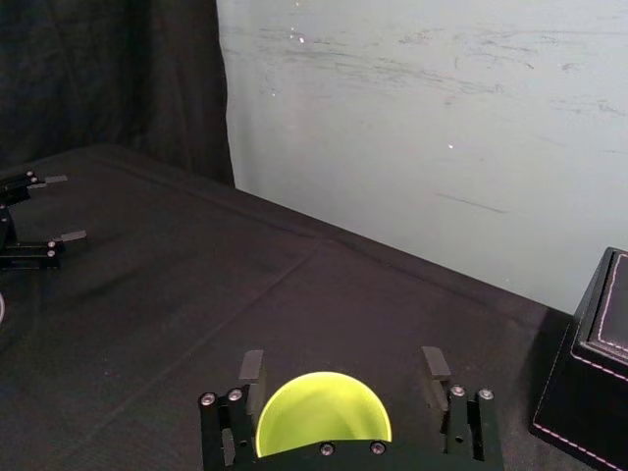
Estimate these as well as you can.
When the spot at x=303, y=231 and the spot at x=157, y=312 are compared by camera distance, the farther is the spot at x=303, y=231.
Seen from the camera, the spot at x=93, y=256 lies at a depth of 46.0 cm.
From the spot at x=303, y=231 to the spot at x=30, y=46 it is 57.0 cm.
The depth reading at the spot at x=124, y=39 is 72.1 cm.
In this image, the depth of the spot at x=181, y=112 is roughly 83.6 cm.
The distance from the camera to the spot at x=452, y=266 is 73.8 cm.
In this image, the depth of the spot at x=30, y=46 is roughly 63.8 cm.
